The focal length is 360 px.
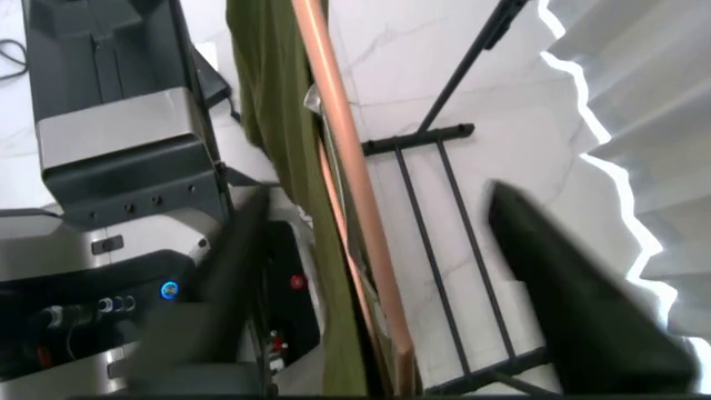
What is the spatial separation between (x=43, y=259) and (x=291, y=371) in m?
0.516

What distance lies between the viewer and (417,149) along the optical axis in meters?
1.146

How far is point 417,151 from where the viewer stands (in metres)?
1.145

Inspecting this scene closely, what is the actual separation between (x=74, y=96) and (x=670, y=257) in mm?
1450

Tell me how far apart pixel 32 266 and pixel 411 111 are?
41.86 inches

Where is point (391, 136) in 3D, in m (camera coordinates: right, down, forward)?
(0.124, -0.198, 1.143)

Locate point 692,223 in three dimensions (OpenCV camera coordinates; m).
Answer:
(0.978, 0.074, 1.015)

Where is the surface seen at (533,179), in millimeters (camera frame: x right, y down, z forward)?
(597, -62, 1177)

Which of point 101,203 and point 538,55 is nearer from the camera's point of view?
point 101,203

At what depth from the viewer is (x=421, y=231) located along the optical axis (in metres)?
1.071

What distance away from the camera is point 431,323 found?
1.005 m

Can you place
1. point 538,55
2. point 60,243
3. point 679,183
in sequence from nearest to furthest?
point 60,243 < point 679,183 < point 538,55

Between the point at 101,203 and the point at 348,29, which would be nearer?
the point at 101,203

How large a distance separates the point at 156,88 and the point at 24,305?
8.24 inches

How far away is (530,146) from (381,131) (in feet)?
1.692

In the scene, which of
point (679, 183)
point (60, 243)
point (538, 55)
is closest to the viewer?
point (60, 243)

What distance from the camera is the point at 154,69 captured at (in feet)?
1.139

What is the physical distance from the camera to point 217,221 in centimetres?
33.8

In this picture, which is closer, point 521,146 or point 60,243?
point 60,243

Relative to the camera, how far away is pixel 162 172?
0.337 meters

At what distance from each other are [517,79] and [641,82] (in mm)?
361

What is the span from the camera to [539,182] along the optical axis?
1.177m

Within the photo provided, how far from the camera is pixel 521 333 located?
1035 millimetres
